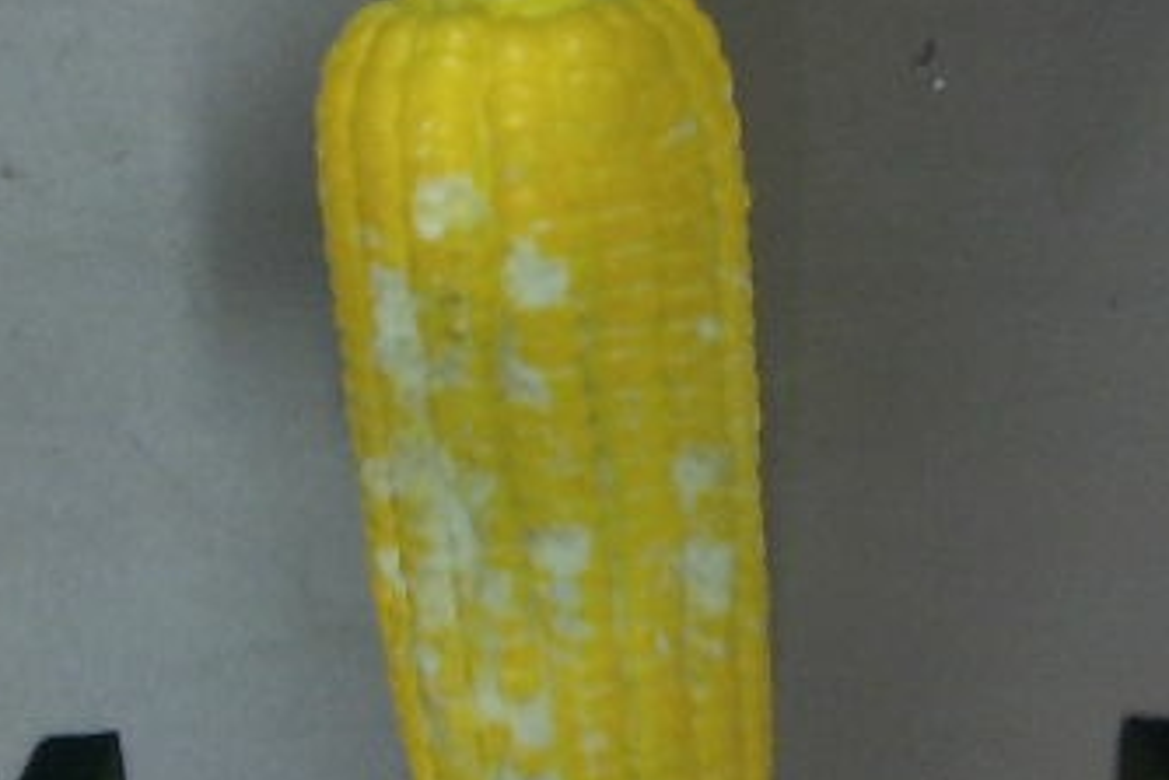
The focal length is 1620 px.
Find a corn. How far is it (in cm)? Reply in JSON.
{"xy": [530, 169], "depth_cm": 17.1}
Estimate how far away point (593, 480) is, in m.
0.177
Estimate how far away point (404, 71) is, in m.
0.176
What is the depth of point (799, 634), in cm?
23.6
